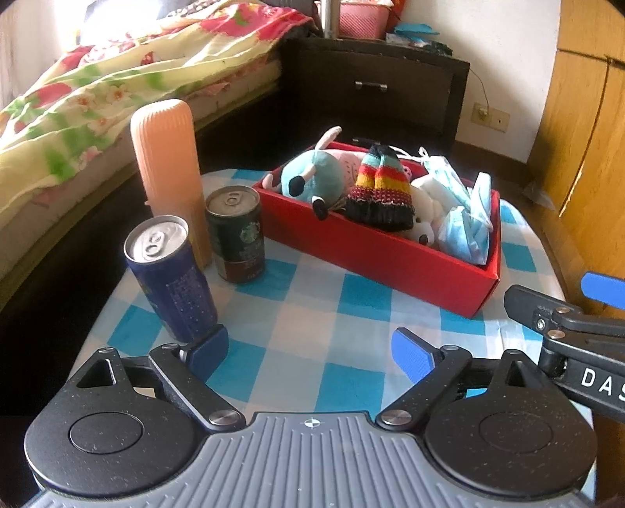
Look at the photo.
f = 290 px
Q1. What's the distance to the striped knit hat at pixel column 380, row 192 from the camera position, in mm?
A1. About 264 mm from the camera.

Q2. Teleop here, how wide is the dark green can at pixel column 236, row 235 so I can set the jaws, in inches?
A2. Roughly 2.0 in.

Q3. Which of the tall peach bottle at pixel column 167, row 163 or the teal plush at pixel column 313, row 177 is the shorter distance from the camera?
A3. The tall peach bottle is closest.

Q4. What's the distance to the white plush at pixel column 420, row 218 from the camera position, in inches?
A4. Approximately 11.4 in.

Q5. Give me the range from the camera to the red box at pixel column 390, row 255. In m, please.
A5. 0.285 m, roughly.

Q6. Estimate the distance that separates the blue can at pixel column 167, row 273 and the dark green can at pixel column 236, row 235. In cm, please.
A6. Roughly 8.7 cm in a straight line.

